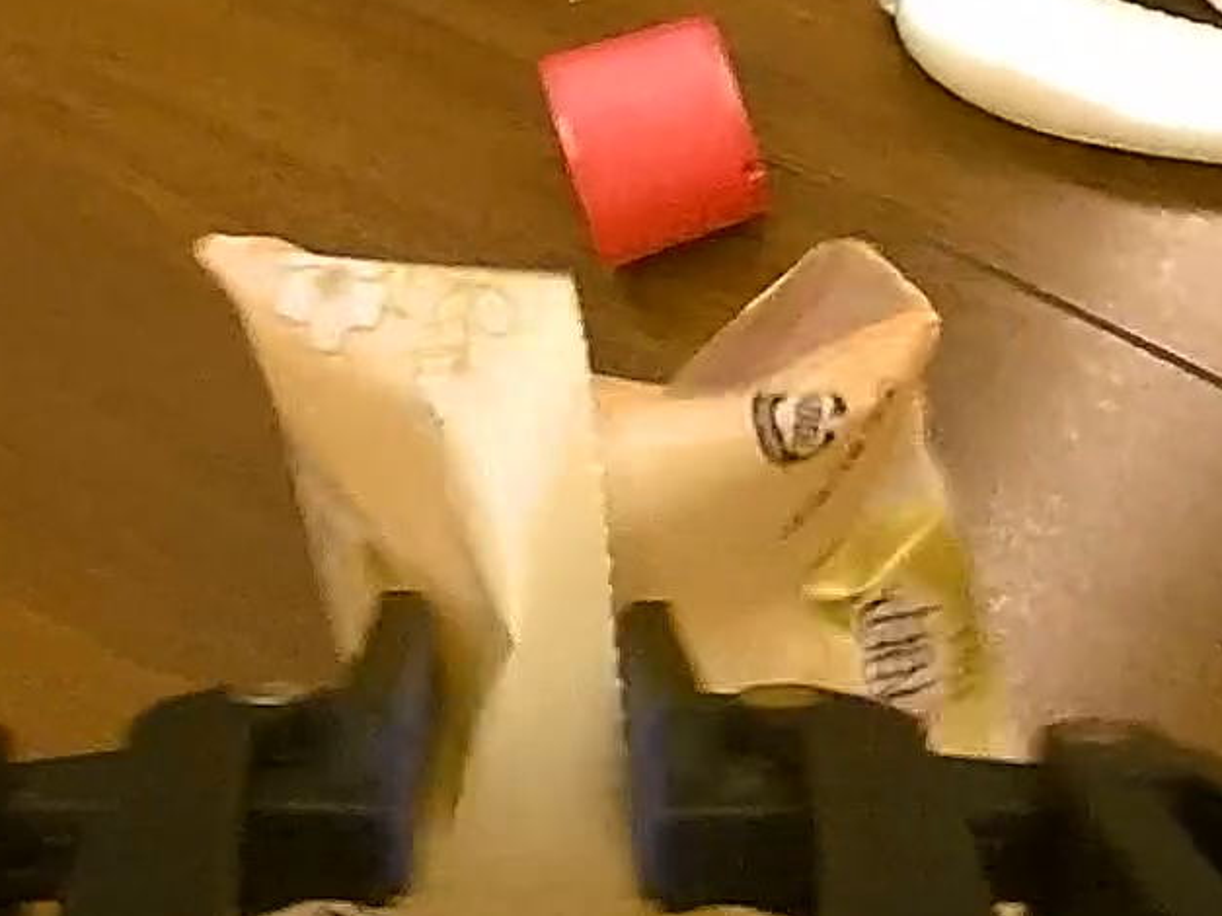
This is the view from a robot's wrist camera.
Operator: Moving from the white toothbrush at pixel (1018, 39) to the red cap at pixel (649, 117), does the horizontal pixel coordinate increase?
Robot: no
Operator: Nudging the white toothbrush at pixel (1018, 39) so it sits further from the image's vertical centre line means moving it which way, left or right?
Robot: right
